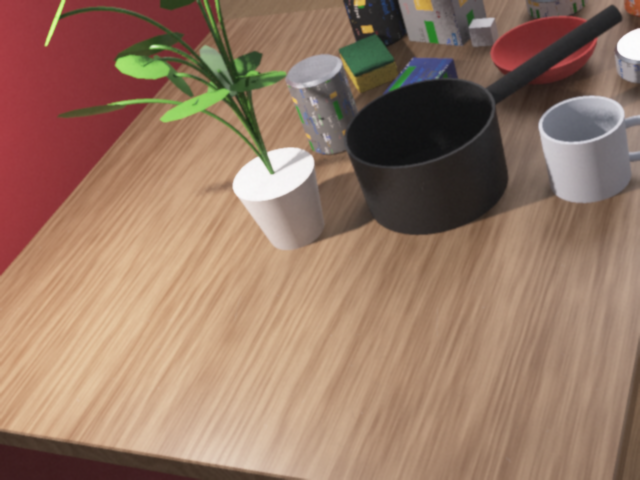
What distance separates the sponge seen at x=368, y=63 from the can seen at x=322, y=101? Tell me briefly.
~175 millimetres

camera to the bowl seen at x=535, y=41 distance pls
Answer in a sentence.
The depth is 1215 millimetres.

camera to the spot at pixel x=627, y=107 distance pls
Answer in a sentence.
That's 1069 millimetres.

i need the depth for the spot at pixel x=47, y=282
Tell me briefly.
Around 1163 millimetres.

What's the depth to the sponge seen at x=368, y=63? Answer in a sentence.
The sponge seen at x=368, y=63 sits about 1276 millimetres away.

What's the depth of the can seen at x=322, y=101 in this frame? Answer in a sentence.
It's roughly 1132 millimetres from the lens.

Say the depth of the pot seen at x=439, y=131. Answer in a sentence.
I'd say 1106 millimetres.

